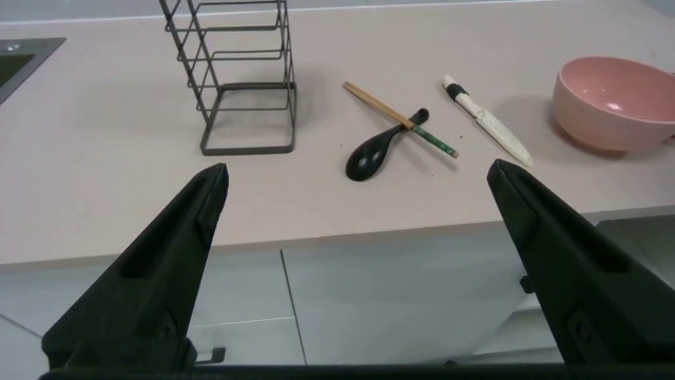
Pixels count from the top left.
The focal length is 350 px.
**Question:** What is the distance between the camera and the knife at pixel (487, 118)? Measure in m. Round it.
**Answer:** About 0.46 m.

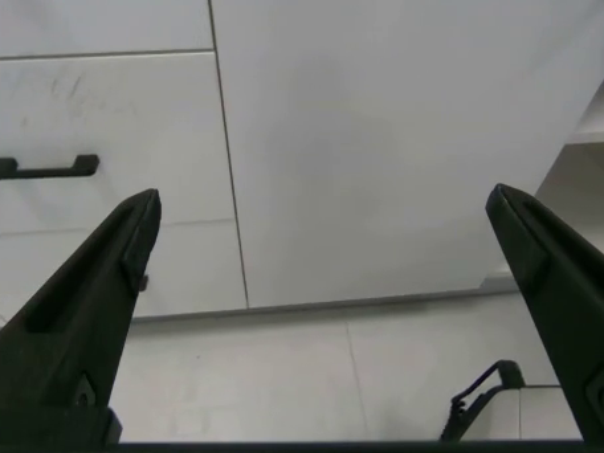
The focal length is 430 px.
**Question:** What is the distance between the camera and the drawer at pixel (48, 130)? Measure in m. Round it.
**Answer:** About 0.42 m.

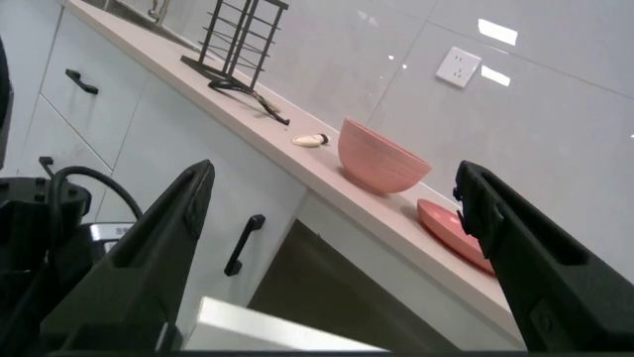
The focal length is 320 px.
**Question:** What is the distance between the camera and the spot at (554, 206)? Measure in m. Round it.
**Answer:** About 0.74 m.

